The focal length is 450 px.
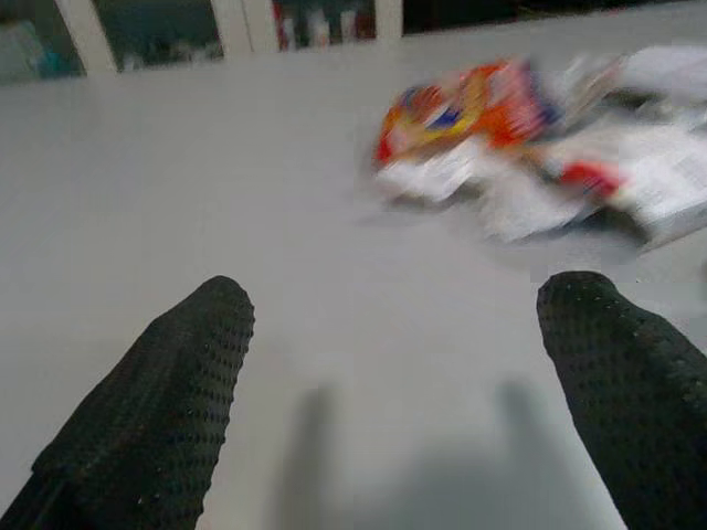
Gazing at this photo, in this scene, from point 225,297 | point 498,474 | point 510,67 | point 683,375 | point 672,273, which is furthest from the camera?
point 510,67

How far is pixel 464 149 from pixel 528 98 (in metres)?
0.063

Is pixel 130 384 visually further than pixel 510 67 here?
No

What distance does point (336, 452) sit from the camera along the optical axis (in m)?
0.177

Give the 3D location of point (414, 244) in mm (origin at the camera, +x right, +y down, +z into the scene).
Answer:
(36, -12, 279)

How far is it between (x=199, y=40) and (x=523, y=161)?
961mm

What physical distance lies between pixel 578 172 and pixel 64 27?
3.427ft

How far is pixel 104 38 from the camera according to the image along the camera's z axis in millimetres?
919

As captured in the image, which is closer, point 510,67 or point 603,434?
point 603,434

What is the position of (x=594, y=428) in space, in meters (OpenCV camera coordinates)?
(0.042, 0.029, 0.079)

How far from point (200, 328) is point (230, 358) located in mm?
15

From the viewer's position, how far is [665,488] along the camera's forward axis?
0.203ft

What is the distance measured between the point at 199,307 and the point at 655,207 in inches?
10.33

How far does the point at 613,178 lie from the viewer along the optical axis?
0.254m

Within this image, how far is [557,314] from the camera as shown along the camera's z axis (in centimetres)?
9.4

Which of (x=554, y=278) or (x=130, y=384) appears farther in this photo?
(x=554, y=278)

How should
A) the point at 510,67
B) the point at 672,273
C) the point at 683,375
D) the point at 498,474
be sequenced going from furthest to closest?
the point at 510,67, the point at 672,273, the point at 498,474, the point at 683,375

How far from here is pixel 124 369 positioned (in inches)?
2.59

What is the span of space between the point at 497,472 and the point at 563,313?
0.095m

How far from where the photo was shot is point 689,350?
0.217ft

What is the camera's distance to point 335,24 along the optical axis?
1062mm

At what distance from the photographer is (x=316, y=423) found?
18.7cm

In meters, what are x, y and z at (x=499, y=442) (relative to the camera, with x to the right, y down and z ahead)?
(0.055, 0.068, 0.171)
